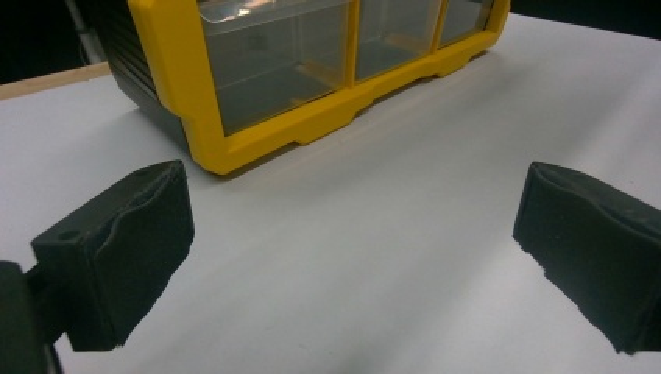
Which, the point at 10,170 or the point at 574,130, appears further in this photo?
the point at 574,130

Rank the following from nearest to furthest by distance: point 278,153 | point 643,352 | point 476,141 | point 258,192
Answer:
point 643,352 → point 258,192 → point 278,153 → point 476,141

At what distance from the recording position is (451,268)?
0.18 meters

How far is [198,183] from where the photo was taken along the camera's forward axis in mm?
219

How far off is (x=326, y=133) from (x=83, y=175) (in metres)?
0.17

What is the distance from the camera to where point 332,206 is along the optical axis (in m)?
0.21

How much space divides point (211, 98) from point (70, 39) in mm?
1359

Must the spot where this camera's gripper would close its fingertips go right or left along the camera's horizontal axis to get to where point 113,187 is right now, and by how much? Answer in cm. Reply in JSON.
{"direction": "left", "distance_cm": 5.9}

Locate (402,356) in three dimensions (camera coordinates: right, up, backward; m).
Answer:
(0.030, -0.071, -0.141)

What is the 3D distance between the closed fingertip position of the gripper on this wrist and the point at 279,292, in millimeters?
78

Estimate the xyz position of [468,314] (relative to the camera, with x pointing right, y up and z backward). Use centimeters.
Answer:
(6.4, -5.9, -15.7)

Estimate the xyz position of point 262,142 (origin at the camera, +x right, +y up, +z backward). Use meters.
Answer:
(-0.045, 0.029, -0.222)

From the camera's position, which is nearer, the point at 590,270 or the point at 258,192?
the point at 590,270

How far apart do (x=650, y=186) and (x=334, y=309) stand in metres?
0.24

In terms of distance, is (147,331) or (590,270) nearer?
(590,270)

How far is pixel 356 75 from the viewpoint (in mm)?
274

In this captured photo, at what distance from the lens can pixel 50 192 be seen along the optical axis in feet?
0.68

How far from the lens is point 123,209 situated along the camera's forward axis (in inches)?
2.61

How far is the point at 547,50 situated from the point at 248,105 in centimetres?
42.3

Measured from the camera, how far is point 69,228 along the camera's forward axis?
0.198ft

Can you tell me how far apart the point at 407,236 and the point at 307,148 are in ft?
0.34

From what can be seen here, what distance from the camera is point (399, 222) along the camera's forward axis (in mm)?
200

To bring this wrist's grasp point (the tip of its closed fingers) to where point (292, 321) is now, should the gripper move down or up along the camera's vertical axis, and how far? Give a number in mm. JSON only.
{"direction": "down", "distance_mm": 58}

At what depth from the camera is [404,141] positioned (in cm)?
26.6

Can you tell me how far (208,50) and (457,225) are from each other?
0.554 ft

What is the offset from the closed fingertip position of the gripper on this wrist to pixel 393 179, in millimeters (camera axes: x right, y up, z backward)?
(33, 7, -118)

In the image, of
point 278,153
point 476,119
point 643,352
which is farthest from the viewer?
point 476,119
